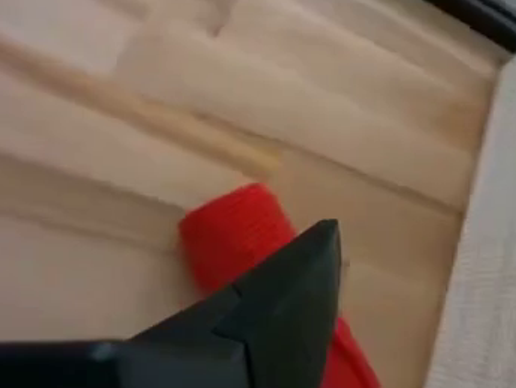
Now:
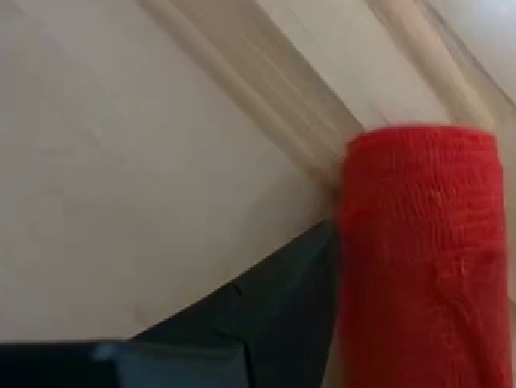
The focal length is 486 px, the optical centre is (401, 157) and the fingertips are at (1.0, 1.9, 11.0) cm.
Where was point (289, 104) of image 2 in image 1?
[127, 219]
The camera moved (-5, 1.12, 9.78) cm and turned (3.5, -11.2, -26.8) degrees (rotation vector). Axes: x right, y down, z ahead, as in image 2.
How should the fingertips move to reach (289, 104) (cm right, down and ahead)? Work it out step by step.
Match in image 1: (127, 219)
Lens distortion: too large to triangulate
Depth by eye ~ 14.3 cm
Right of the camera = (x - centre x) * depth / focal length = (289 - 401) * 14.3 / 486 = -3.3 cm
Down from the camera = (y - centre y) * depth / focal length = (104 - 157) * 14.3 / 486 = -1.6 cm
Offset = (right, down, depth) - fingertips = (-3.3, -1.6, 14.3) - (1.0, 1.9, 11.0) = (-4.3, -3.5, 3.3) cm
Between the fingers? no
